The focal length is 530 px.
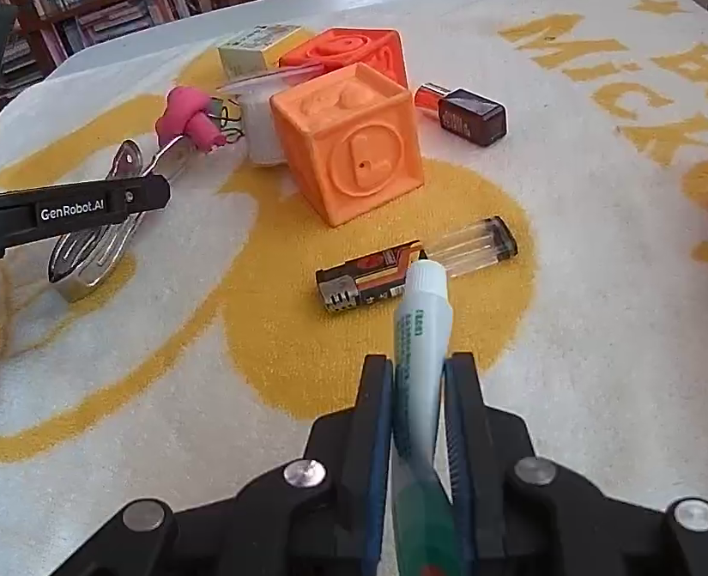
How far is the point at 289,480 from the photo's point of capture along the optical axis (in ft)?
0.269

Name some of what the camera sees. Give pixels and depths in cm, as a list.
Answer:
- dark bottle (464, 113): 26.8 cm
- lighter (377, 276): 21.0 cm

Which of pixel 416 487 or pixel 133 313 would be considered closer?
pixel 416 487

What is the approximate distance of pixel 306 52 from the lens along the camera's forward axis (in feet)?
0.946

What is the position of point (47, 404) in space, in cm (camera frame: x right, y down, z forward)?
(-14.4, 5.7, 21.2)

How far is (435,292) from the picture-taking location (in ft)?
0.432

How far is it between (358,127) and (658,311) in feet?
0.489

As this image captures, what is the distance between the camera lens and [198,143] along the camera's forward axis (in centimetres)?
29.0

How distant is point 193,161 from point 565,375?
10.36 inches

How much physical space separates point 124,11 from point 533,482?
1.775 m

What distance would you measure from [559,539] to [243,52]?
13.92 inches

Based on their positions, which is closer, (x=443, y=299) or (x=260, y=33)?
(x=443, y=299)

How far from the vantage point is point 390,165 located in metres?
0.247

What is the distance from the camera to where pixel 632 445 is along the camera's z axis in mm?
147

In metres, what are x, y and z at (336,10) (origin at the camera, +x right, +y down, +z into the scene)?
(-0.024, -0.285, 0.492)

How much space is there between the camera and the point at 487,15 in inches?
15.55

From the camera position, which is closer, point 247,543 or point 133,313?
point 247,543

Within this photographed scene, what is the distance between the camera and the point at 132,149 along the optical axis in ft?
1.061
